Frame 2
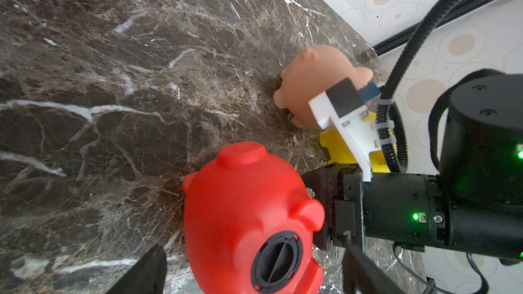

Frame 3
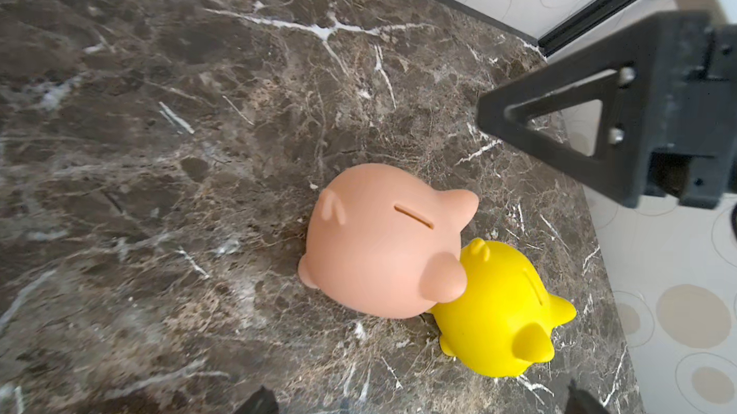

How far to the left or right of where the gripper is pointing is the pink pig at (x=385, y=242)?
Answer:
Left: 2.1 centimeters
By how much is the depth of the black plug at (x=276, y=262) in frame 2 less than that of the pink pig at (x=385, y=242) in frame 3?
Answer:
8.7 centimeters
